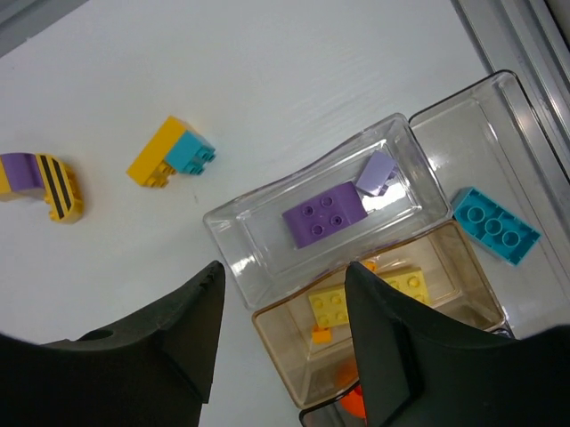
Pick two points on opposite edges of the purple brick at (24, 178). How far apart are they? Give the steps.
Real span ≈ 3.5 cm
Edge pixels: (16, 153), (29, 194)
Apparent span = √((29 − 16)² + (194 − 153)²) = 43 px
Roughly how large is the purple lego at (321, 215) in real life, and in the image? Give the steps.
Real span ≈ 6.0 cm
Edge pixels: (289, 231), (359, 198)
Apparent span = √((359 − 289)² + (231 − 198)²) = 77 px
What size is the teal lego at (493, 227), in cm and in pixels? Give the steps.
Real span ≈ 6.6 cm
Edge pixels: (453, 199), (528, 251)
Apparent span = √((528 − 453)² + (251 − 199)²) = 91 px
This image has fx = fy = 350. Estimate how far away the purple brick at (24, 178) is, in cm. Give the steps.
Distance from the camera = focal length × real span / apparent span = 350 × 3.5 / 43 = 28.5 cm
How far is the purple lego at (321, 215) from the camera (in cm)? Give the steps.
Distance from the camera = focal length × real span / apparent span = 350 × 6.0 / 77 = 27.3 cm
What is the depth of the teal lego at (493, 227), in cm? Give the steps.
Distance from the camera = focal length × real span / apparent span = 350 × 6.6 / 91 = 25.4 cm
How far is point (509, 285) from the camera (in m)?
0.289
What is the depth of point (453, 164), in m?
0.290
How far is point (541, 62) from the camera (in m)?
0.296
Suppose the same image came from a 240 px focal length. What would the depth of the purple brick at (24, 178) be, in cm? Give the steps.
Distance from the camera = focal length × real span / apparent span = 240 × 3.5 / 43 = 19.5 cm
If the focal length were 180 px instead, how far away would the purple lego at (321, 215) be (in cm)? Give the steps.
Distance from the camera = focal length × real span / apparent span = 180 × 6.0 / 77 = 14.0 cm
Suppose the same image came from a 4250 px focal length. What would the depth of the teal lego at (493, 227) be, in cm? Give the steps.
Distance from the camera = focal length × real span / apparent span = 4250 × 6.6 / 91 = 308.2 cm
